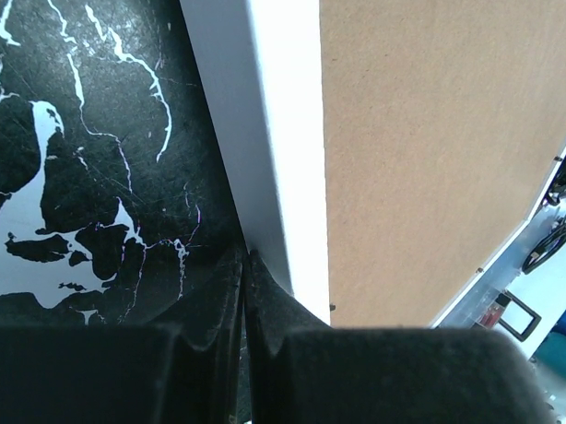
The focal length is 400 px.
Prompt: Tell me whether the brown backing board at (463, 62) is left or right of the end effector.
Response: Right.

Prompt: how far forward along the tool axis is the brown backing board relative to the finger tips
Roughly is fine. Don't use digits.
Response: Seven centimetres.

